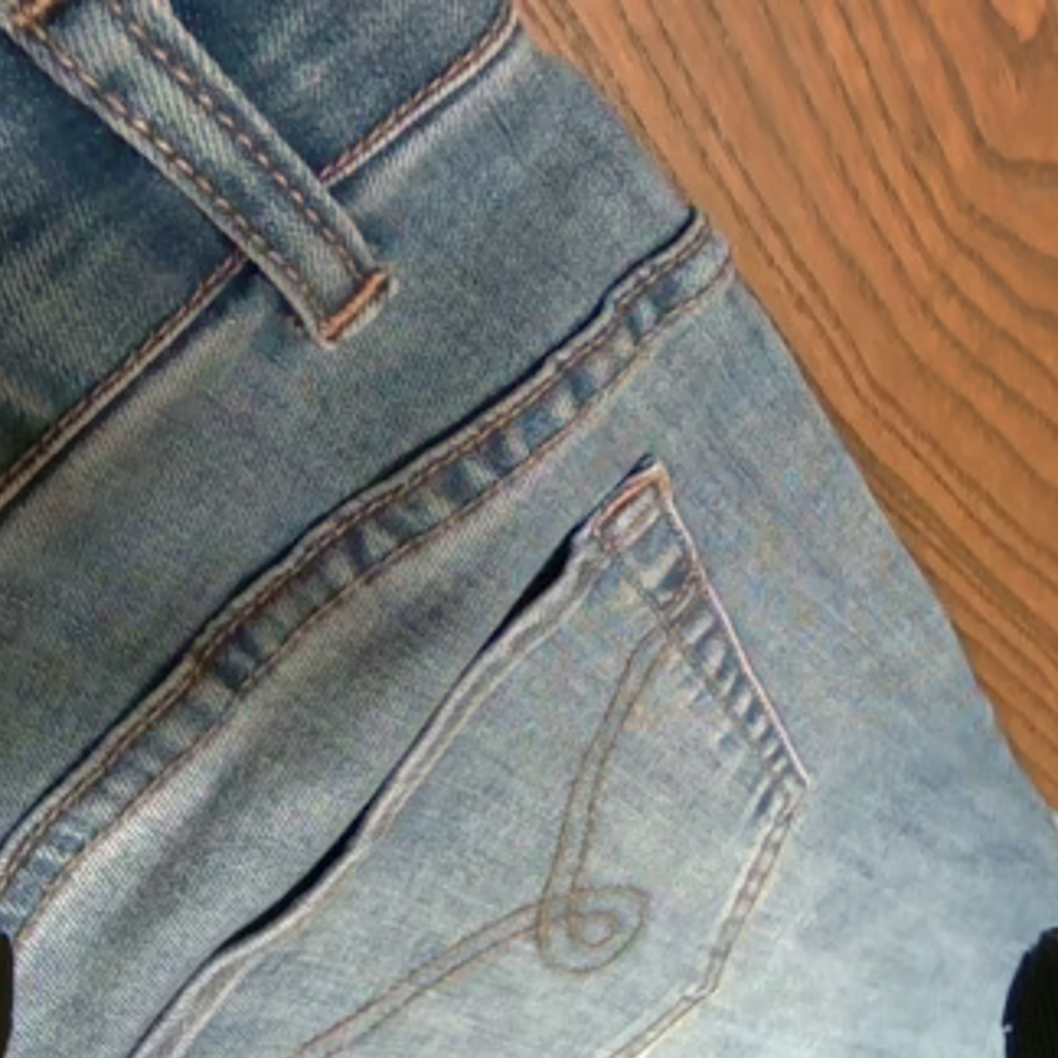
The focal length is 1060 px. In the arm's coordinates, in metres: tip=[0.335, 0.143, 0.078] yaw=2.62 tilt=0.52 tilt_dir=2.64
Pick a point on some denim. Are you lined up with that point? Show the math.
Denim: pixel (181, 543)
Where the gripper would land: (232, 599)
Offset right in the image: about -0.007 m
Offset up in the image: about 0.010 m
Image right, in the arm's axes = (cos(yaw), sin(yaw)) = (cos(2.62), sin(2.62)) = (-0.867, 0.498)
Image up, in the arm's axes = (-sin(yaw), cos(yaw)) = (-0.498, -0.867)
Move = offset right * image right + offset up * image up = -0.007 * (-0.867, 0.498) + 0.010 * (-0.498, -0.867) = (0.001, -0.012) m
New position = tip + move = (0.335, 0.143) + (0.001, -0.012) = (0.336, 0.131) m
Distance to move = sqrt(0.001^2 + (-0.012)^2) = 0.012 m
Lined up (within 0.02 m)? 0.012 < 0.02, so yes
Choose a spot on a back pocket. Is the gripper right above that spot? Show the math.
Back pocket: pixel (501, 945)
Where the gripper would land: (232, 599)
Offset right in the image: about 0.044 m
Offset up in the image: about -0.087 m
Image right, in the arm's axes = (cos(yaw), sin(yaw)) = (cos(2.62), sin(2.62)) = (-0.867, 0.498)
Image up, in the arm's axes = (-sin(yaw), cos(yaw)) = (-0.498, -0.867)
Move = offset right * image right + offset up * image up = 0.044 * (-0.867, 0.498) + (-0.087) * (-0.498, -0.867) = (0.005, 0.097) m
New position = tip + move = (0.335, 0.143) + (0.005, 0.097) = (0.340, 0.240) m
Distance to move = sqrt(0.005^2 + 0.097^2) = 0.097 m
Lined up (within 0.02 m)? 0.097 >= 0.02, so no
